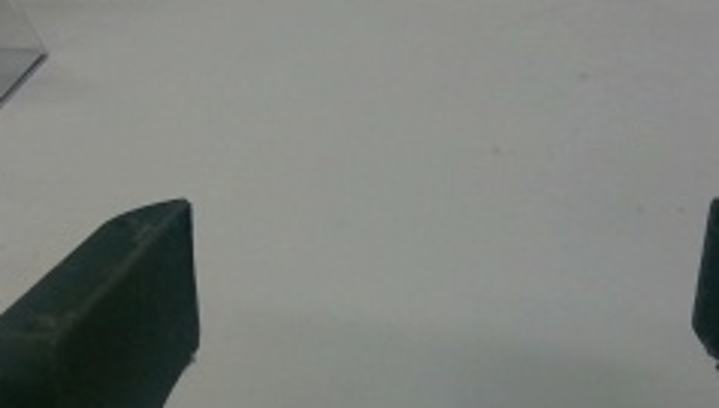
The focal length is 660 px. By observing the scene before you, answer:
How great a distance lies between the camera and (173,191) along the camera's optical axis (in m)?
0.245

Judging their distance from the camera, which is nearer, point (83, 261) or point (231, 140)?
point (83, 261)

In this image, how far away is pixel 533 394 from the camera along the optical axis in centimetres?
17.1

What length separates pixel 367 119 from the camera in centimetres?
25.4

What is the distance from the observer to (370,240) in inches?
8.43

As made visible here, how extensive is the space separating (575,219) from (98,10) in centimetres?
27.1

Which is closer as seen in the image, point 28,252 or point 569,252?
point 569,252

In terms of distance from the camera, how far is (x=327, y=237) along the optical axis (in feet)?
0.715

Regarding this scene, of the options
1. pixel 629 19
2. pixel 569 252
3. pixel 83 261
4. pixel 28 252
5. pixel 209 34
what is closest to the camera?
pixel 83 261

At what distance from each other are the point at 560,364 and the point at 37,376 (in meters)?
0.142

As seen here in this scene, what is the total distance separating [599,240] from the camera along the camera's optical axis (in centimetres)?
19.9

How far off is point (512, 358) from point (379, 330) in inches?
1.52

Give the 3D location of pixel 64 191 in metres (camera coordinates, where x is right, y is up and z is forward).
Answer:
(-0.113, 0.005, 0.256)

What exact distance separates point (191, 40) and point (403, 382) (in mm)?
206

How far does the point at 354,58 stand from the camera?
282mm

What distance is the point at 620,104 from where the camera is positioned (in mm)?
237

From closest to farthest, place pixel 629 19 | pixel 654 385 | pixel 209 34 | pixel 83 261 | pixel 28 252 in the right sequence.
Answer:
pixel 83 261 < pixel 654 385 < pixel 28 252 < pixel 629 19 < pixel 209 34

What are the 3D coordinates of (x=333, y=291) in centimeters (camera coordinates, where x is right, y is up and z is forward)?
(-0.8, -2.7, 20.3)

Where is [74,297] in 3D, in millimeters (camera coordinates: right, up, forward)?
(-30, -10, 70)

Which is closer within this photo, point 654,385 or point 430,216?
point 654,385

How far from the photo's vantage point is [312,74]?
280mm

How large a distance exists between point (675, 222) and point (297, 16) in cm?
19.4

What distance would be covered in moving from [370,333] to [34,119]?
19.1 cm
